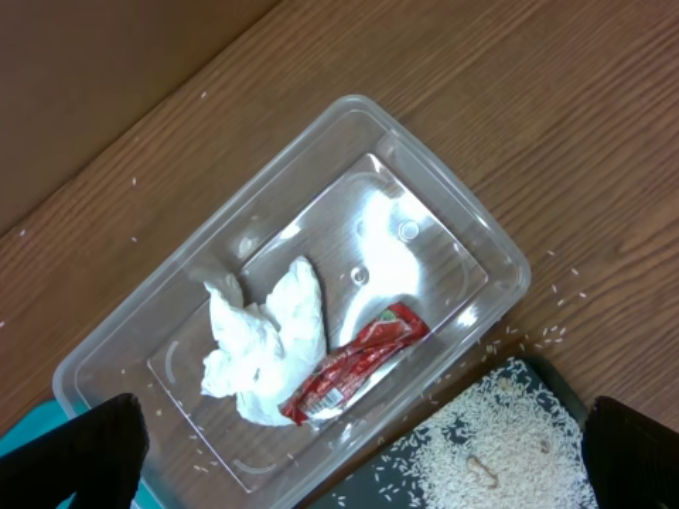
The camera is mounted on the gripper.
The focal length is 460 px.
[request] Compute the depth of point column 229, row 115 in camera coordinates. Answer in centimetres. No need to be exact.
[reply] roughly 45 cm
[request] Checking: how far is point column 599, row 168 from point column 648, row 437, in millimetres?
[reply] roughly 385 mm
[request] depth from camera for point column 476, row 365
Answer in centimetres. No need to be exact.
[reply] roughly 39 cm
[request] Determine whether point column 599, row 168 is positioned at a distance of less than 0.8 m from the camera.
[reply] yes
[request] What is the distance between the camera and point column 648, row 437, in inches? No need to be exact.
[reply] roughly 3 in
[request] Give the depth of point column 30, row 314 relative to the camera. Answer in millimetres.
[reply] roughly 472 mm
